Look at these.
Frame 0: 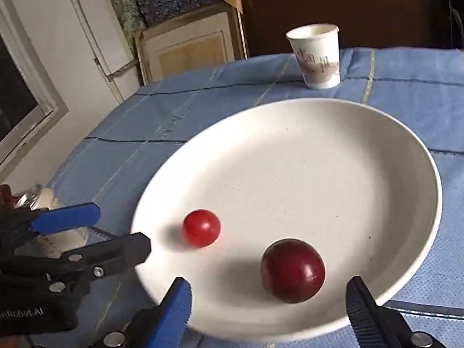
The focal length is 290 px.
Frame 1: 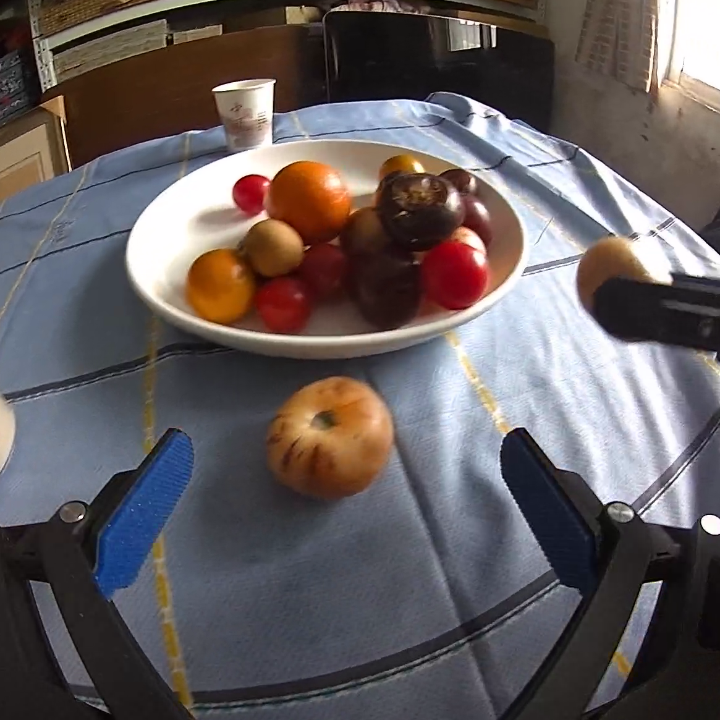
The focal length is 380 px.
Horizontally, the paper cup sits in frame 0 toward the right.
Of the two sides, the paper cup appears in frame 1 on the left.
